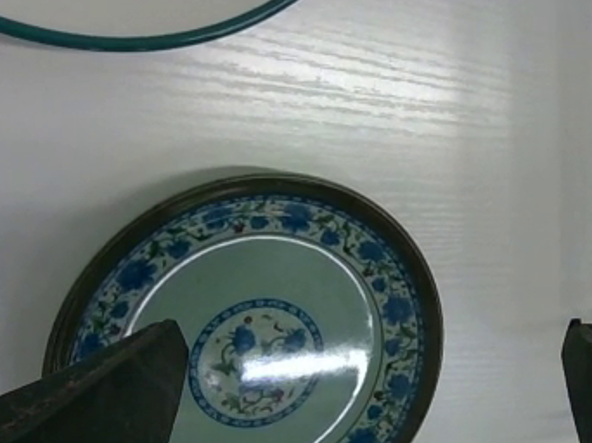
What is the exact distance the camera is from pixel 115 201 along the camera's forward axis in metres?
0.243

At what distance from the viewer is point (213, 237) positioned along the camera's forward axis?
251 millimetres

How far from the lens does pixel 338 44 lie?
25.6 cm

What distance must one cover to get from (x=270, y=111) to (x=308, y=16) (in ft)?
0.122

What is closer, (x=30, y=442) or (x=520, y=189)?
(x=30, y=442)

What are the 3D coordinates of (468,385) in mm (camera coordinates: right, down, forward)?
(80, 76, 305)

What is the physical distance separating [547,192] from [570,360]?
17.5 cm

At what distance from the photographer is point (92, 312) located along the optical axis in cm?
23.8

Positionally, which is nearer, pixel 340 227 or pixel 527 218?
pixel 340 227

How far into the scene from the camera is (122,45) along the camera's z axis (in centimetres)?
22.5

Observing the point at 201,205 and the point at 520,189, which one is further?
the point at 520,189

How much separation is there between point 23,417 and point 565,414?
0.982 feet

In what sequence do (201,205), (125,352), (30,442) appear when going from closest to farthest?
(30,442)
(125,352)
(201,205)

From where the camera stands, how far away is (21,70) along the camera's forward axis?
0.746ft

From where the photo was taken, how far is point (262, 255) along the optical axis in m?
0.259

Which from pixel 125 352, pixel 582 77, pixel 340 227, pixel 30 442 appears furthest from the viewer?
pixel 582 77

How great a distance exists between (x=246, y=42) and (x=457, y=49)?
0.282 ft

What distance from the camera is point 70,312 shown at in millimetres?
233

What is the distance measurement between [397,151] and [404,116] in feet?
0.046

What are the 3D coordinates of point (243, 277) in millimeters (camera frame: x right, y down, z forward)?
(-19, 21, 258)

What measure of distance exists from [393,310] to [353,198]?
0.055 m

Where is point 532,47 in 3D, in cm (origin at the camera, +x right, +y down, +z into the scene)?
(10.1, -7.5, 28.2)

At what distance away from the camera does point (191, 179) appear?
24.9 cm
